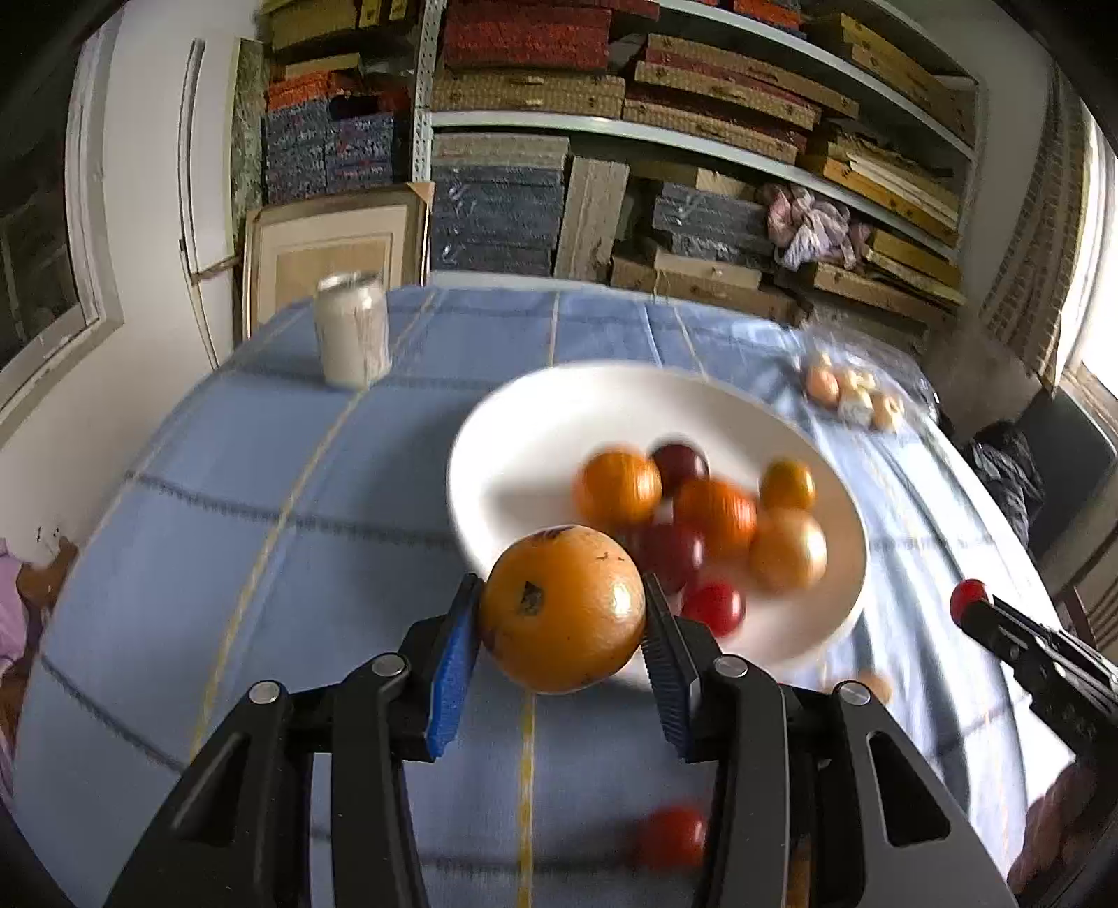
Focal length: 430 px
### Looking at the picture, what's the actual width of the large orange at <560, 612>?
41 millimetres

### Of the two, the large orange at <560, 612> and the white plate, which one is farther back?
The white plate

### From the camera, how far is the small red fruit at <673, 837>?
109 millimetres

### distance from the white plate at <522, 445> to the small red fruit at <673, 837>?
232 millimetres

